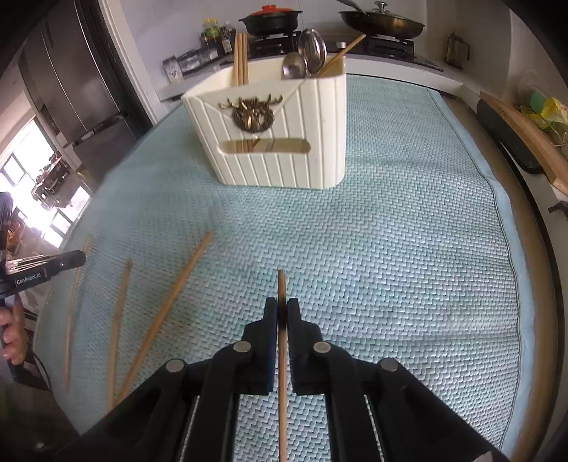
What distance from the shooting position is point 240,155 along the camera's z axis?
8.44 inches

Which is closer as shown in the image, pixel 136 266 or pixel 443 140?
pixel 136 266

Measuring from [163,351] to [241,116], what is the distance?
0.228m

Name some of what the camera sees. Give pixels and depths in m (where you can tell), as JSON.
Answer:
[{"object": "pot", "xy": [271, 19]}, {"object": "cream utensil holder", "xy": [273, 135], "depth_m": 0.184}, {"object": "wooden board", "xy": [522, 131]}]

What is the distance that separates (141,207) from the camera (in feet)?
0.929

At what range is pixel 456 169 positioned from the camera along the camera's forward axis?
0.218 meters

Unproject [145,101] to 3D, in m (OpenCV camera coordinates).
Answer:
(-0.508, -0.543, 0.564)

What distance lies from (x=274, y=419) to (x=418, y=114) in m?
0.515

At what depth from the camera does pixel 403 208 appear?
207mm

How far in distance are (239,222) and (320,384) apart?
0.190 meters

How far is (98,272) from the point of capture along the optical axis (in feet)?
0.769

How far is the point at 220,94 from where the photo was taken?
15.2cm

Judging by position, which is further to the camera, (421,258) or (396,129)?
(396,129)

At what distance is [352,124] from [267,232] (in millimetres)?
244

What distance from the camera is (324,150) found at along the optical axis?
0.188 metres

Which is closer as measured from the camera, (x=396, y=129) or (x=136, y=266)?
(x=136, y=266)

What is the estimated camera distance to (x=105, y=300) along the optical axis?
20.8cm

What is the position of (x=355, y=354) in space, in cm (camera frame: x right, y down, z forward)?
(5.7, 8.3, 14.6)
